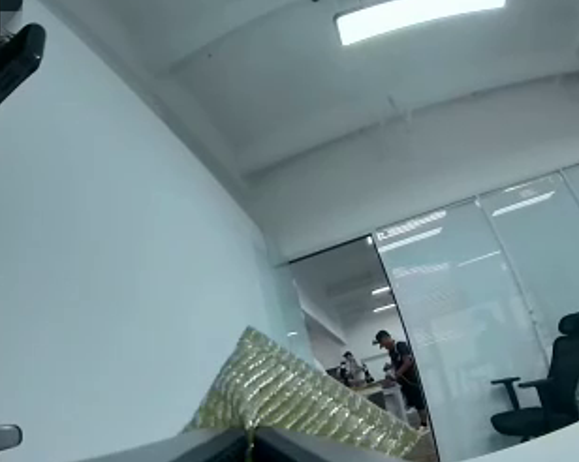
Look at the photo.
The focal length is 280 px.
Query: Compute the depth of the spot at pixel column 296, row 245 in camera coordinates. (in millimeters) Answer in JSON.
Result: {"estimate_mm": 2987}
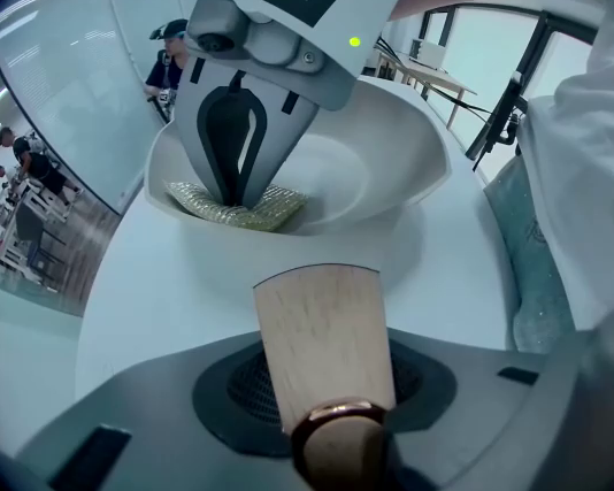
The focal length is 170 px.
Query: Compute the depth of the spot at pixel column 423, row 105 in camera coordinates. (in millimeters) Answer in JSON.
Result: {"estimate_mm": 384}
